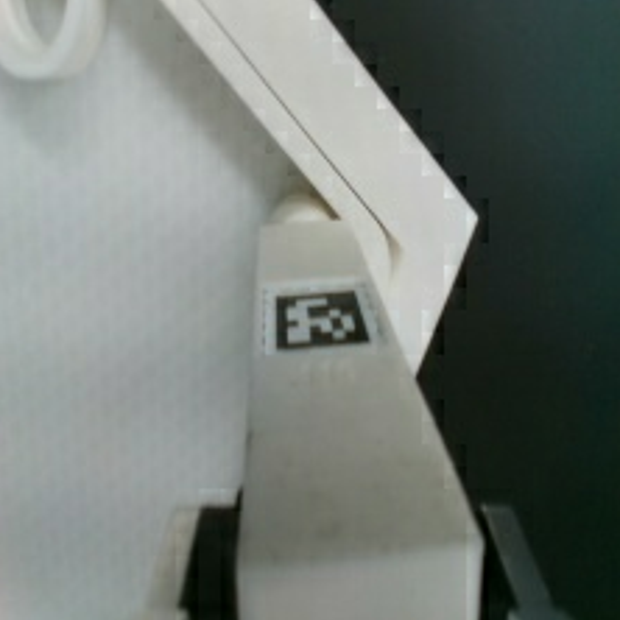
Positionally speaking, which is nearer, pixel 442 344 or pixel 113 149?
pixel 113 149

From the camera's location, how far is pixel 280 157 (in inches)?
6.85

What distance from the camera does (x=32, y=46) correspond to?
0.148 m

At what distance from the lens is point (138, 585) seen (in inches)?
7.74

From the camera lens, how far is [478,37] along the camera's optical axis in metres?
0.179

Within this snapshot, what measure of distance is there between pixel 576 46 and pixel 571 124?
0.018 m

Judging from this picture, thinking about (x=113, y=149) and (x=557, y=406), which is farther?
(x=557, y=406)

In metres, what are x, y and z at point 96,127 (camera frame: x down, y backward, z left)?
(-0.038, -0.165, 0.079)

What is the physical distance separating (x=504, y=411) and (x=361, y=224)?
100mm

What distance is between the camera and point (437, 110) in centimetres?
18.1

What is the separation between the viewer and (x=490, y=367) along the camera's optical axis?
0.202 metres

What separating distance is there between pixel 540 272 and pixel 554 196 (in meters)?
0.019

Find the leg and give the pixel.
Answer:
(339, 431)

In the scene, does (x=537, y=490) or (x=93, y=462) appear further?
(x=537, y=490)

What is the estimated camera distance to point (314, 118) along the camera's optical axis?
0.491ft

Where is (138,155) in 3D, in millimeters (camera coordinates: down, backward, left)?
(-33, -168, 65)

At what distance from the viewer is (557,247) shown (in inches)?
7.76

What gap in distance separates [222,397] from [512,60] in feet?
0.475
